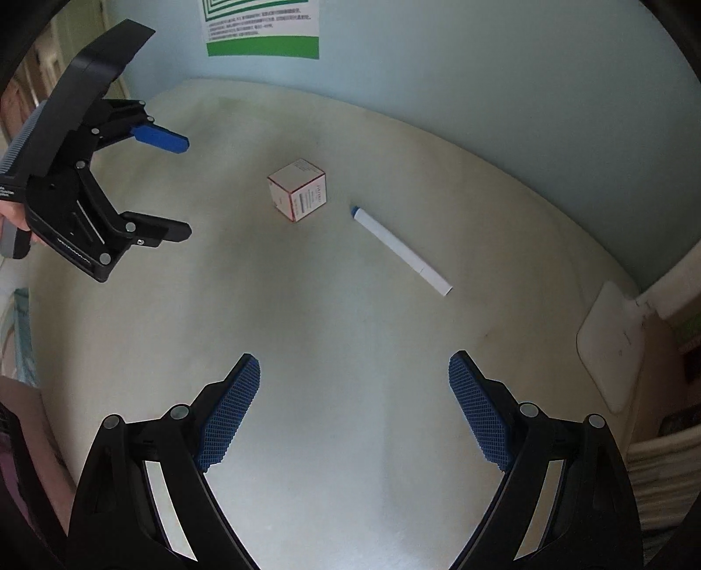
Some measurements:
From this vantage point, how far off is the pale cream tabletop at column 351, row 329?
Somewhere near 8.4 in.
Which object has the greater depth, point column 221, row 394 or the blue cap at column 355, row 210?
The blue cap at column 355, row 210 is the more distant one.
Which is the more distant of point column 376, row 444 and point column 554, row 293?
Point column 554, row 293 is more distant.
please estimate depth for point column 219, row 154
I'd estimate 13.3 in.
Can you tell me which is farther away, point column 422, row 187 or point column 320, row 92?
Point column 320, row 92 is the more distant one.
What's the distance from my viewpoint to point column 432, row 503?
Depth: 5.7 in.
